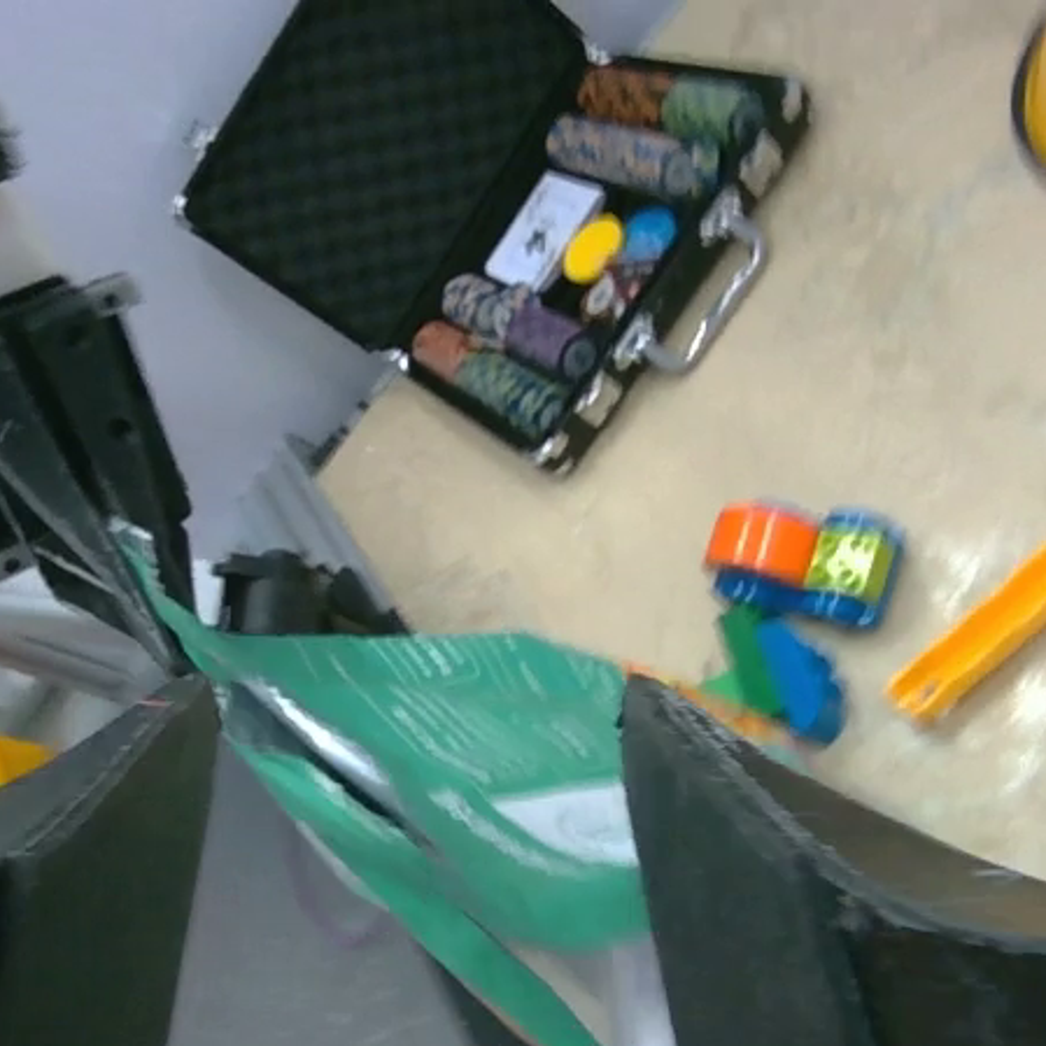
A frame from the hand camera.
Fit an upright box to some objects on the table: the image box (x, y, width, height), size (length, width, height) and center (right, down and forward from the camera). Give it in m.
1. colorful toy block: [706, 503, 198, 126]; [0.084, 0.056, 0.052]; [0.150, 0.024, 0.541] m

